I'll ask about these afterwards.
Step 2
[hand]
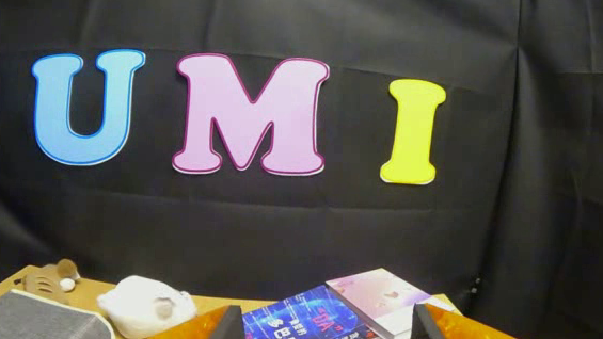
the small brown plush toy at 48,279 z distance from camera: 639 mm
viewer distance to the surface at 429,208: 922 mm
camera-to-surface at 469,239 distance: 959 mm
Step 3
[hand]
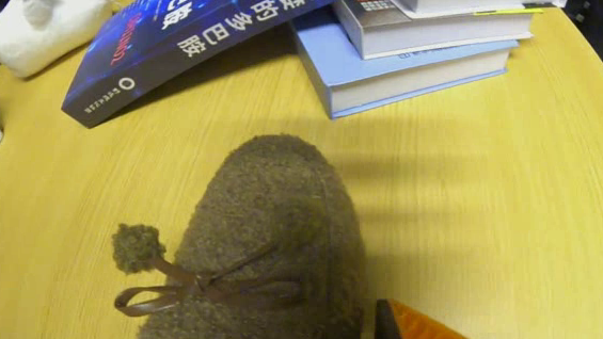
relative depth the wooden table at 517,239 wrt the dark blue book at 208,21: -58 mm
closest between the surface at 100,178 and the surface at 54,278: the surface at 54,278
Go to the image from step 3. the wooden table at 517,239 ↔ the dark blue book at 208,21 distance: 273 mm
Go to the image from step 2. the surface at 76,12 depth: 700 mm
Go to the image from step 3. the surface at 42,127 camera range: 314 mm
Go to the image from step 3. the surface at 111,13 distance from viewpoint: 408 mm
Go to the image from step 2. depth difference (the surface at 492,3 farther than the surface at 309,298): 212 mm
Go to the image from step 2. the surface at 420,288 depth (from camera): 950 mm
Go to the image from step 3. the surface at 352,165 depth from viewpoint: 229 mm
